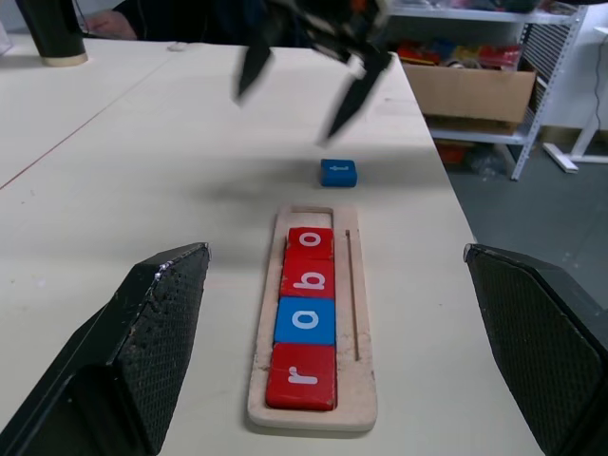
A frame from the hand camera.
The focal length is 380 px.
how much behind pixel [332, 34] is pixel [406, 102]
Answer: ~26.0 cm
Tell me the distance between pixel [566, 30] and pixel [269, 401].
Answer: ~154.3 cm
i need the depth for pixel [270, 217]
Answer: ~30.3 cm
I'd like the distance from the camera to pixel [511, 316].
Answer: ~7.8 cm
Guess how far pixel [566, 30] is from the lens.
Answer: ~121.0 cm
